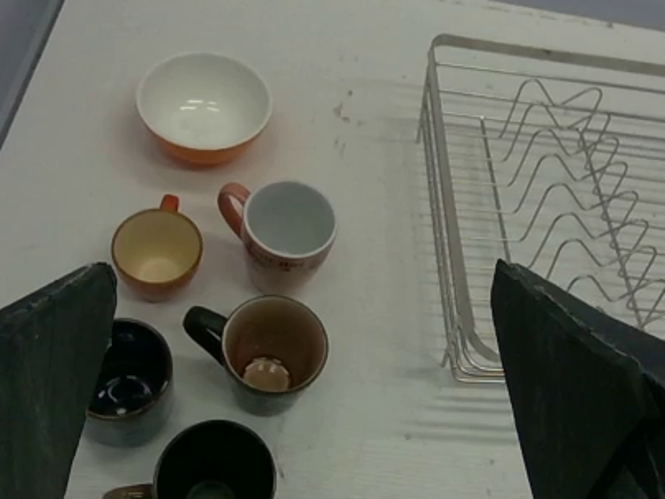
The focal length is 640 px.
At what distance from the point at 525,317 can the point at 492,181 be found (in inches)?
20.47

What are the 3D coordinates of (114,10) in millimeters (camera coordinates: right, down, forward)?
(-232, -254, 662)

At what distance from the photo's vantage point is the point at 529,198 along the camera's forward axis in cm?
62.4

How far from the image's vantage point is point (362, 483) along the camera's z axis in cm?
46.3

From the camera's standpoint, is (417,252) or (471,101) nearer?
(417,252)

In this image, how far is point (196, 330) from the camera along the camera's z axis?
430 mm

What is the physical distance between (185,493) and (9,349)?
0.349 metres

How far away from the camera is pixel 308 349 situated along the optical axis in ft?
1.462

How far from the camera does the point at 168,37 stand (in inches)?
25.80

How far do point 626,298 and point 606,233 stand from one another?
70 mm

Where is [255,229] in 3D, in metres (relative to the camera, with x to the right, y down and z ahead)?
(-0.057, -0.015, 0.475)

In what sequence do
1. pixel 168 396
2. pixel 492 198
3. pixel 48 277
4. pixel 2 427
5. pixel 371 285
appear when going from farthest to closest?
pixel 492 198, pixel 371 285, pixel 48 277, pixel 168 396, pixel 2 427

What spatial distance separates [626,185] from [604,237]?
8.1 centimetres

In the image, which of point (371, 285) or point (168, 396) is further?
point (371, 285)

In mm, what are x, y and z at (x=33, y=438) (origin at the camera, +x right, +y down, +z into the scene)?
(-51, 32, 112)

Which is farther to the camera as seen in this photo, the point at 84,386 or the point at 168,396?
the point at 168,396

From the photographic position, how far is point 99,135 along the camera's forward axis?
0.575 meters

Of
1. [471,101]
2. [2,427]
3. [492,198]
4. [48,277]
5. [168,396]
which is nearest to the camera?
[2,427]

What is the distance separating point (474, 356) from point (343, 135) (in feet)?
0.803

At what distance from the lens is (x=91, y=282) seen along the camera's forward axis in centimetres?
13.8

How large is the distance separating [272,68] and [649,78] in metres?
0.459

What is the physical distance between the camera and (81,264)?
50.7 cm

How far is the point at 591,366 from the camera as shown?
97mm
